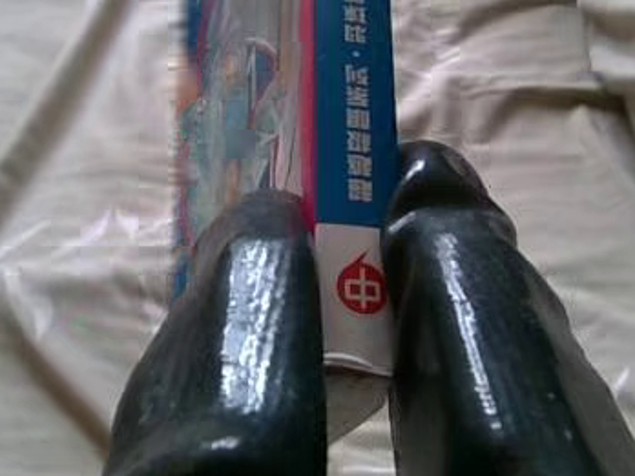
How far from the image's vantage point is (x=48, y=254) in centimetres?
39.7

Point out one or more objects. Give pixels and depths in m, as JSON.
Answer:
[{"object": "thin book", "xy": [325, 24], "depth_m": 0.091}]

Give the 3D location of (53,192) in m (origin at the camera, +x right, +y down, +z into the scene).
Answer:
(-0.163, -0.028, 0.440)

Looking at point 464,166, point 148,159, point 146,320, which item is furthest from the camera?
point 148,159

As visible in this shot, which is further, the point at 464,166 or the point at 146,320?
the point at 146,320

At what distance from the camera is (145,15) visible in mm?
589

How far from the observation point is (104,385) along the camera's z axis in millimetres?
340

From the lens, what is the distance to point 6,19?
59.2cm

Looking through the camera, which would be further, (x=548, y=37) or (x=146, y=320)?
(x=548, y=37)

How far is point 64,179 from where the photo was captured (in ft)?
1.47

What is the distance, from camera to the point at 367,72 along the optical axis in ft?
0.29

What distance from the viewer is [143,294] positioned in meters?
0.38

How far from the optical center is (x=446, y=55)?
1.752ft

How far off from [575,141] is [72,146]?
12.88 inches

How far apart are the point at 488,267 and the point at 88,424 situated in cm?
29.7

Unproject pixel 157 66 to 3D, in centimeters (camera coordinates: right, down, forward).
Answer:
(-12.2, -12.9, 53.6)

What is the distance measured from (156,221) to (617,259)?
25.4cm
